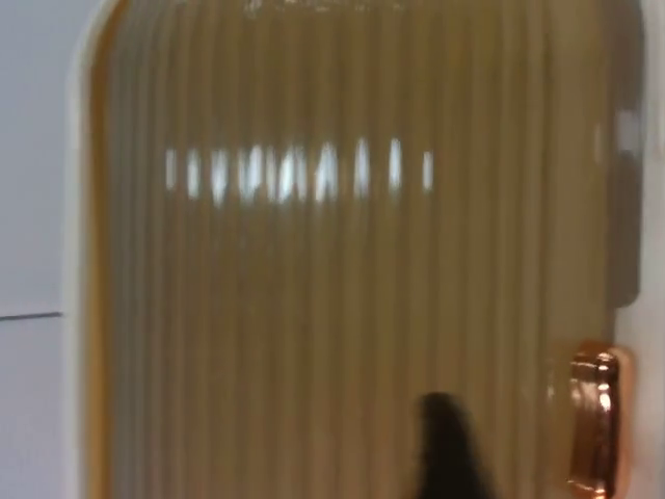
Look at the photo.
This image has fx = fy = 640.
Which is nearer to the camera, would you say: the spot at pixel (442,454) or the copper latch at pixel (594,421)? Tell me briefly.
That's the spot at pixel (442,454).
What is the distance between the camera and the spot at pixel (47,412)? Tell me briefly.
Roughly 47.1 centimeters from the viewpoint.
How far is the spot at pixel (14,127) from where the picture was taken? Tell me briefly.
Around 45.5 centimeters.
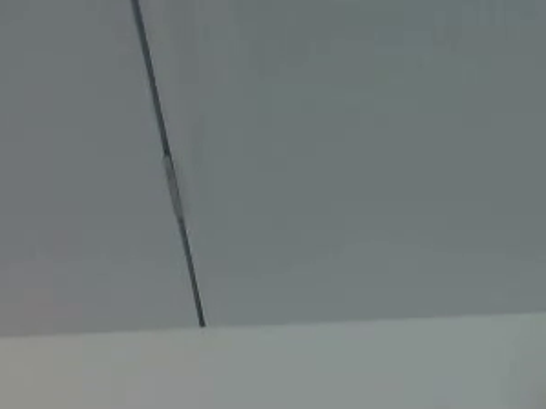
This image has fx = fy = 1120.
Which is nearer to the camera, would you say: the spot at pixel (22,73) or the spot at pixel (238,327)? Tell me briefly.
That's the spot at pixel (22,73).
What is the distance between the camera and the grey partition wall at pixel (523,46)? Tell me briefly.
Roughly 58.5 centimeters from the viewpoint.
How far is the spot at pixel (134,393) from where the picture was taken? Tell me briefly.
Around 70.0 centimeters.
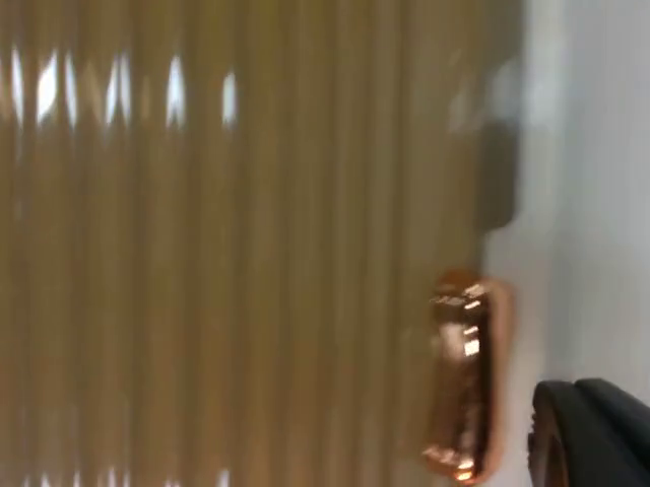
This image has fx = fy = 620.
Which is nearer to the camera, would you say: the spot at pixel (564,415) or the spot at pixel (488,336)? Tell me briefly.
That's the spot at pixel (564,415).
What is the distance between the camera and the spot at pixel (477,373)? Tell me briefly.
Roughly 13.1 centimeters from the viewpoint.
How far is the spot at pixel (485,339) from where the picture was taken? Tell me briefly.
Around 13.1 centimeters.
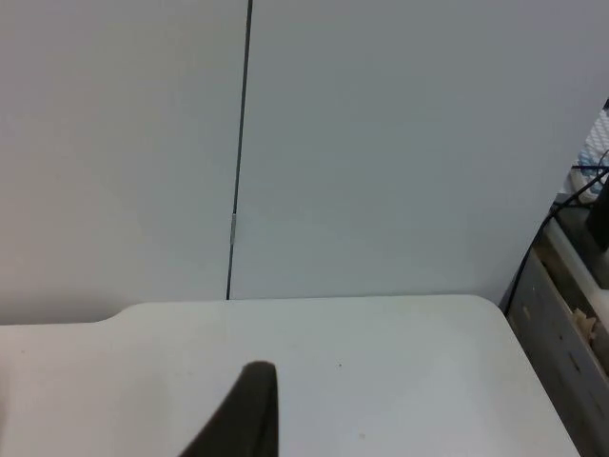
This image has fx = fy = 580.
Which is nearer to the camera, would you say: the spot at pixel (157,16) or the grey partition wall at pixel (381,144)? Tell me briefly.
That's the spot at pixel (157,16).
What is the distance between the camera and the spot at pixel (108,239)? Tell me briefly.
Roughly 66.2 centimeters from the viewpoint.
How far is the spot at pixel (172,365) from where the picture was taken? Tell me briefly.
Around 67.4 centimeters.
